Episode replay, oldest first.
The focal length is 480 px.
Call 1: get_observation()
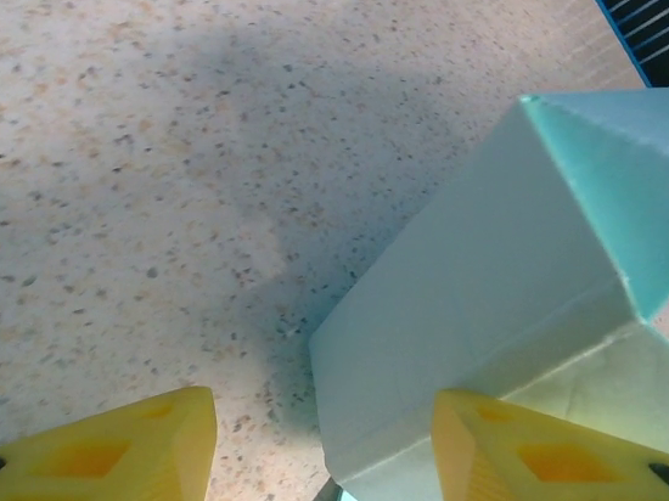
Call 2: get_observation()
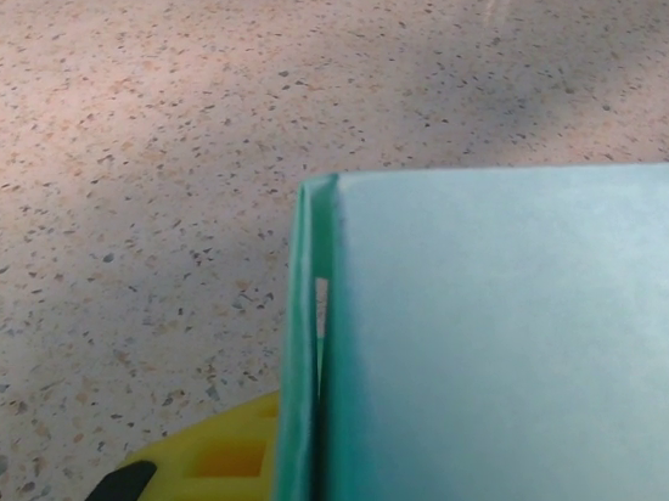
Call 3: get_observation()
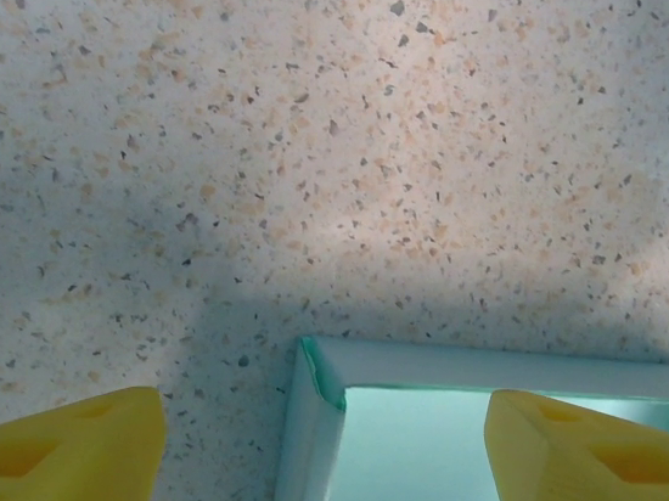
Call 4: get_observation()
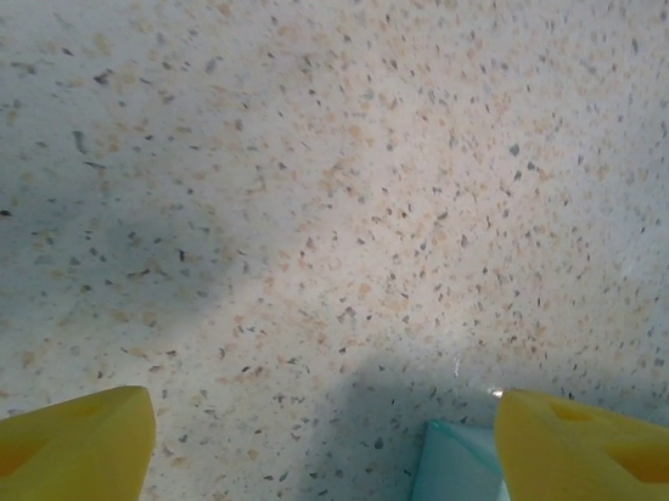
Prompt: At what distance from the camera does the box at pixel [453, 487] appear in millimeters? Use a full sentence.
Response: From the viewpoint of this photo, the box at pixel [453, 487] is 139 mm away.

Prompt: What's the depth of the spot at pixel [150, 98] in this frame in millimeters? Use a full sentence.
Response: The spot at pixel [150, 98] lies at roughly 129 mm from the camera.

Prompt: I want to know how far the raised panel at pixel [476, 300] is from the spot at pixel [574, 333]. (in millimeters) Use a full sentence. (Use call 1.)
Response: The actual distance between the raised panel at pixel [476, 300] and the spot at pixel [574, 333] is close to 21 mm.

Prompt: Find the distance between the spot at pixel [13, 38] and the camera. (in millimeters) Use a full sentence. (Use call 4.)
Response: The range from the camera to the spot at pixel [13, 38] is 118 mm.

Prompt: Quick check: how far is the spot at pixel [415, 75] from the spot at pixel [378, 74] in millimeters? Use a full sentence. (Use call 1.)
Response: Taking depth into account, the spot at pixel [415, 75] and the spot at pixel [378, 74] are 30 mm apart.

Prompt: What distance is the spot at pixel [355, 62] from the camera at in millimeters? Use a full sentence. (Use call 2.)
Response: Relative to the camera, the spot at pixel [355, 62] sits at a depth of 215 mm.

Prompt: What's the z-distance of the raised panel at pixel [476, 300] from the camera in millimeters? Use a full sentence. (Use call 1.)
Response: The estimated depth of the raised panel at pixel [476, 300] from the camera is 94 mm.

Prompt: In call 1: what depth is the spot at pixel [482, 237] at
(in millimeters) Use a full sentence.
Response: Looking through the camera, the spot at pixel [482, 237] is about 97 mm away.

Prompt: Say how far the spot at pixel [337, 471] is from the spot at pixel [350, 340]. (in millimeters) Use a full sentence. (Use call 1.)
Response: distance from the spot at pixel [337, 471] to the spot at pixel [350, 340] is roughly 36 mm

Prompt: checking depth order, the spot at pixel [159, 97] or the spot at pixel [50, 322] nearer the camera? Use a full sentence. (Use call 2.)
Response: Measured from the camera, the closer of the spot at pixel [159, 97] and the spot at pixel [50, 322] is the spot at pixel [50, 322].

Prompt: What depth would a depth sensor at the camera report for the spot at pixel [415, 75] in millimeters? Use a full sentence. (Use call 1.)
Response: The depth of the spot at pixel [415, 75] is 259 mm.

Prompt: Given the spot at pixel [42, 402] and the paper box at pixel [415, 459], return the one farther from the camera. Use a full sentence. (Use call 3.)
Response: Of the pair the spot at pixel [42, 402] and the paper box at pixel [415, 459], the one farther out is the paper box at pixel [415, 459].

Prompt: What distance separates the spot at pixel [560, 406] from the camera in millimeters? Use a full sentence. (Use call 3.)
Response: The depth of the spot at pixel [560, 406] is 82 mm.

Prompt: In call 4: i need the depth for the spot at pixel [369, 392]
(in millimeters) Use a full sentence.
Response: Seen from the camera, the spot at pixel [369, 392] lies at a depth of 152 mm.

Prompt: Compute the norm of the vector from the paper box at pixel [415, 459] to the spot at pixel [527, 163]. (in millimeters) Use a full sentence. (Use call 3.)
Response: The segment joining the paper box at pixel [415, 459] and the spot at pixel [527, 163] has a length of 101 mm.

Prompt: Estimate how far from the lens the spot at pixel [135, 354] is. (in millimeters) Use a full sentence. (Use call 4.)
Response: In camera coordinates, the spot at pixel [135, 354] has a depth of 129 mm.

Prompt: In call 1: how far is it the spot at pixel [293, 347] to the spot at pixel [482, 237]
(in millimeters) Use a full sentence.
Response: distance from the spot at pixel [293, 347] to the spot at pixel [482, 237] is roughly 85 mm

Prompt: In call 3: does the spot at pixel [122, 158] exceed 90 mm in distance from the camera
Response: yes

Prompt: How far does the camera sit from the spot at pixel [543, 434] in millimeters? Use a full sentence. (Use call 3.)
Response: Along the camera's viewing axis, the spot at pixel [543, 434] is 73 mm out.

